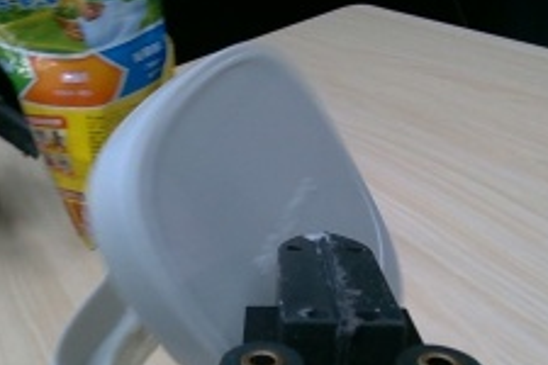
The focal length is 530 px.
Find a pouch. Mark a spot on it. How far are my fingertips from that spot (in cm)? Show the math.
Where the fingertips would meet: pixel (309, 266), depth: about 11.2 cm
Pouch: pixel (74, 40), depth: about 26.9 cm
Forward = object depth - fingertip depth = 26.9 - 11.2 = 15.7 cm
Right of the fingertips: about -10.7 cm
Down from the fingertips: about -10.6 cm
Total distance = sqrt(forward^2 + right^2 + down^2) = sqrt(15.7^2 + (-10.7)^2 + (-10.6)^2) = 21.8 cm
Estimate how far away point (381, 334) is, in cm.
7.7
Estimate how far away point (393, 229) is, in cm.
33.3
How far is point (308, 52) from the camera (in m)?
0.588
